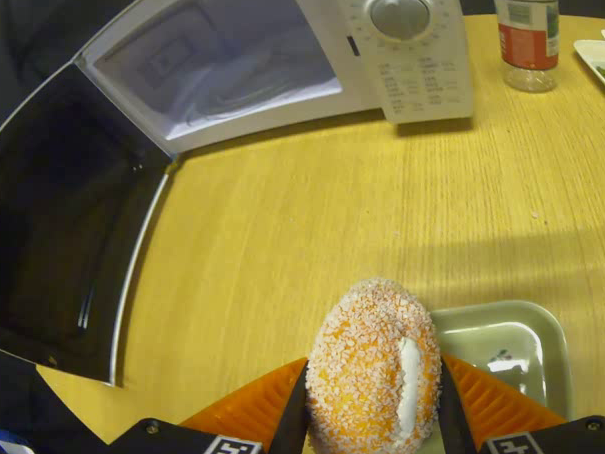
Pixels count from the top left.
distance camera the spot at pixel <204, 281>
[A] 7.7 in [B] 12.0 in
[B]
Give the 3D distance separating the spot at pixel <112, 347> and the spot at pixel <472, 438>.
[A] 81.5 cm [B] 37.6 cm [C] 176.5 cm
[B]
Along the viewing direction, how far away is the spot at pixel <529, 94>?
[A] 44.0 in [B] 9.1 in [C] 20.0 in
[B]
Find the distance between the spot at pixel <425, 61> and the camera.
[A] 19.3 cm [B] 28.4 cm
[A]
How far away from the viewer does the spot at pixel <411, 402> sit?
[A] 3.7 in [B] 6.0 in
[A]
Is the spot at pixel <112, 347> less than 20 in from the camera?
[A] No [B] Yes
[B]
